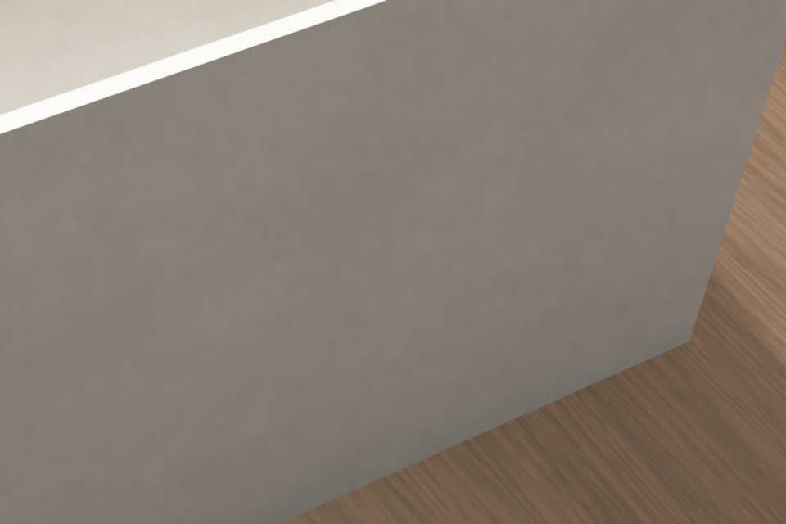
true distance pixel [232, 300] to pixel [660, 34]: 127 millimeters
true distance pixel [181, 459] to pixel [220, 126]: 135 millimeters
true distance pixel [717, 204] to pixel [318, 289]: 141 millimeters
